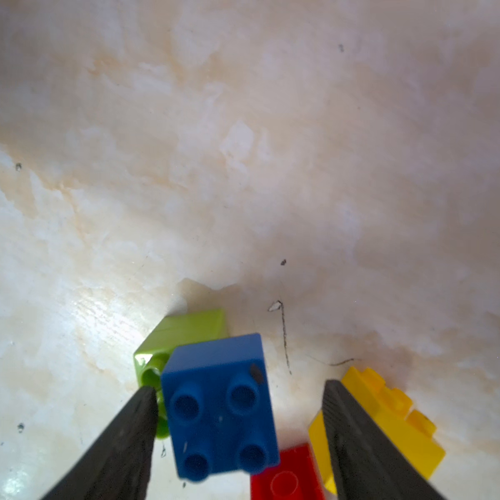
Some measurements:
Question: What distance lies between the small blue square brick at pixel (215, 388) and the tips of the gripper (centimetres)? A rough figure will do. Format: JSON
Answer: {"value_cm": 2}

